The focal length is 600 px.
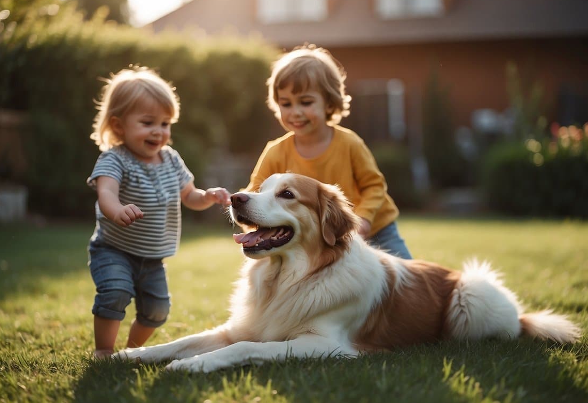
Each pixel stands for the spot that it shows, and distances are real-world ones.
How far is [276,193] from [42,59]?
8.73 m

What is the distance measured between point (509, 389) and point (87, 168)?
9675 millimetres

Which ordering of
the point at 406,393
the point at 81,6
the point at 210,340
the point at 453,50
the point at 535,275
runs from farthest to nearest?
the point at 81,6 → the point at 453,50 → the point at 535,275 → the point at 210,340 → the point at 406,393

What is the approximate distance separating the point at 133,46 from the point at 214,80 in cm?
212

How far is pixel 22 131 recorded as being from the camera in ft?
35.2

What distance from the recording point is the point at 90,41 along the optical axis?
1085cm

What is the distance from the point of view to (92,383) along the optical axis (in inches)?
105

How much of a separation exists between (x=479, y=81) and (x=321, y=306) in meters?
18.5

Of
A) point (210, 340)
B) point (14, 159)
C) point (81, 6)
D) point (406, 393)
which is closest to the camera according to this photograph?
point (406, 393)

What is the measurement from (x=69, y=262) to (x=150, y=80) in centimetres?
378

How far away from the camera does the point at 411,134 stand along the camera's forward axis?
65.9 feet

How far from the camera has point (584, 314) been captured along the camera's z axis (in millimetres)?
4267

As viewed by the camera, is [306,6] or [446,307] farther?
[306,6]

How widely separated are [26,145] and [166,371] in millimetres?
9092

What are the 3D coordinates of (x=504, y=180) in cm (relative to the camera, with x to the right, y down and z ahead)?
(474, -48, 1344)

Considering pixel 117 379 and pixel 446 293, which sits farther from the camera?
pixel 446 293

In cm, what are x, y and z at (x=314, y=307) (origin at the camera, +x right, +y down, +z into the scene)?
(11, 57, 322)

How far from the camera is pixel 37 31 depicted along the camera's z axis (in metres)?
6.39

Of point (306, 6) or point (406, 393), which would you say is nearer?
point (406, 393)

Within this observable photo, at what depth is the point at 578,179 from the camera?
485 inches

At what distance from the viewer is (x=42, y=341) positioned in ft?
12.1

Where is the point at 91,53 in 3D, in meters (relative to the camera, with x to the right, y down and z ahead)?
(-3.71, -2.70, 10.87)

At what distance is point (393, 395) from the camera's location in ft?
7.79
